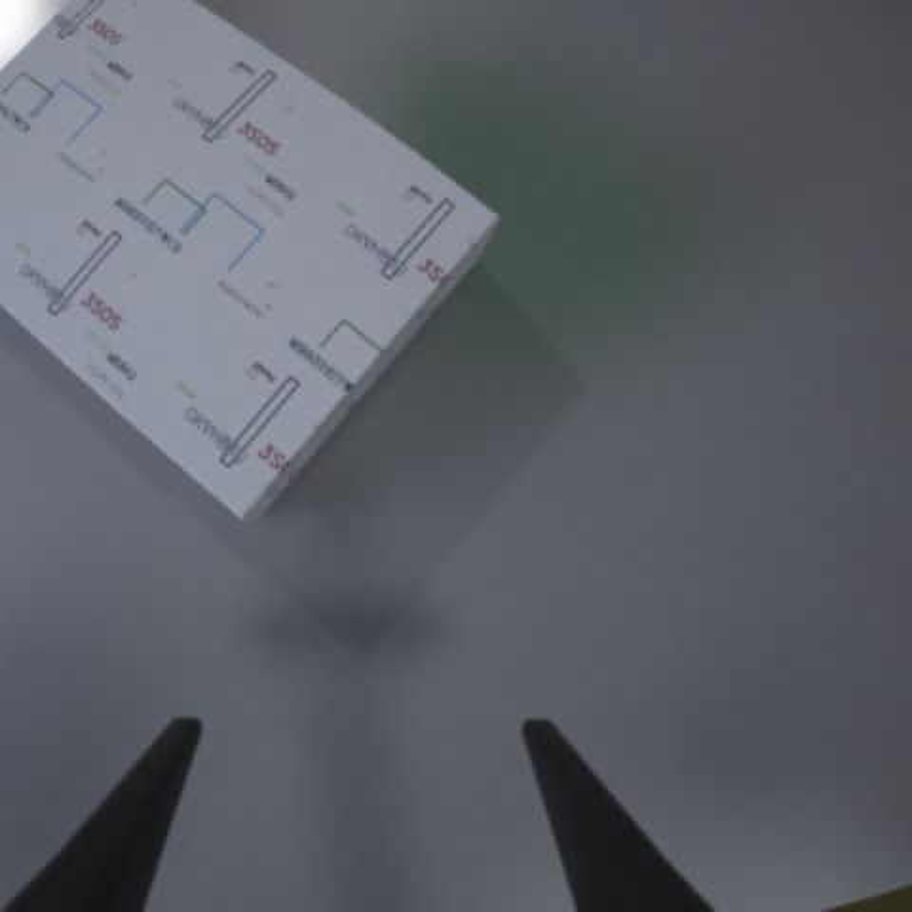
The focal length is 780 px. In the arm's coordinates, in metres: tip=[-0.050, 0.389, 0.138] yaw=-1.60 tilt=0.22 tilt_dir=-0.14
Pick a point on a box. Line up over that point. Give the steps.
Box: at (196, 232)
Going straight down, the gripper lands at: (355, 653)
Offset right in the image ~ -0.043 m
Offset up in the image ~ 0.115 m
Image right, in the arm's axes = (cos(yaw), sin(yaw)) = (cos(-1.60), sin(-1.60)) = (-0.029, -1.000)
Image up, in the arm's axes = (-sin(yaw), cos(yaw)) = (1.000, -0.029)
Move = offset right * image right + offset up * image up = -0.043 * (-0.029, -1.000) + 0.115 * (1.000, -0.029) = (0.116, 0.040) m
New position = tip + move = (-0.050, 0.389) + (0.116, 0.040) = (0.066, 0.429) m
Distance to move = sqrt(0.116**2 + 0.040**2) = 0.123 m
Already lined up (within 0.02 m)? 0.123 >= 0.02, so no
